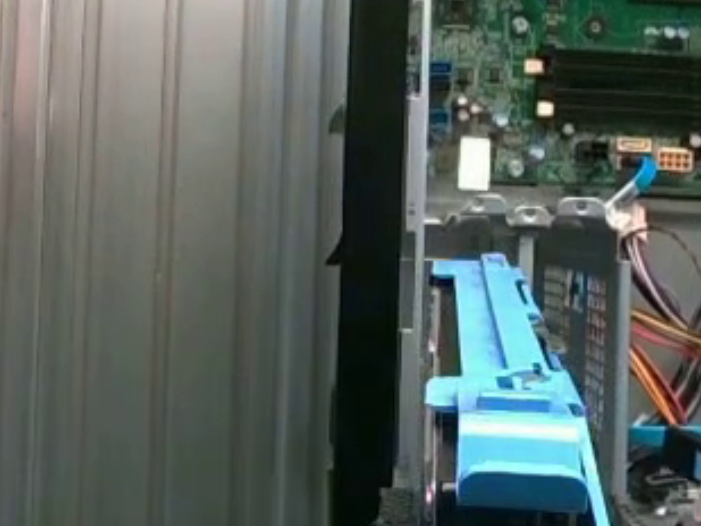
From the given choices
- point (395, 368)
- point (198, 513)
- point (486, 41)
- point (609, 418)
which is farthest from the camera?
point (198, 513)

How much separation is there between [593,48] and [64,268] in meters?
0.287

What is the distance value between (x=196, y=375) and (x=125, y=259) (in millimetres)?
68

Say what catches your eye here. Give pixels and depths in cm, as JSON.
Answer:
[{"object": "motherboard", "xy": [634, 60], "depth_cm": 43.9}]

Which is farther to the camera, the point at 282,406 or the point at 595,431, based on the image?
the point at 282,406

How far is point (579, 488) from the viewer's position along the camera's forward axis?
114 mm

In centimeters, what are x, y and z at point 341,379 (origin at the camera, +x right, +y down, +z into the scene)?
(-0.2, 3.7, 29.2)

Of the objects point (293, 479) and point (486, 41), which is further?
point (293, 479)

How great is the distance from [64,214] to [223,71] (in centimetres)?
10.6

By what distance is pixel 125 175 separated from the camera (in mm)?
463

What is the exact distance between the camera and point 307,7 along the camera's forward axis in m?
0.459

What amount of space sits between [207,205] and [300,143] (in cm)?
5.6

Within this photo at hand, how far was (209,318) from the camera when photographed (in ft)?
1.534

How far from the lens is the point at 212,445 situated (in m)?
0.471

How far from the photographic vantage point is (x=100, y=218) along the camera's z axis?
0.464 m

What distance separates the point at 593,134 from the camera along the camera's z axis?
1.455 feet

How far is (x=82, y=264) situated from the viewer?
46.5 centimetres

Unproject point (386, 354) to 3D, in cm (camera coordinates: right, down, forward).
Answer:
(1.2, 2.9, 29.1)
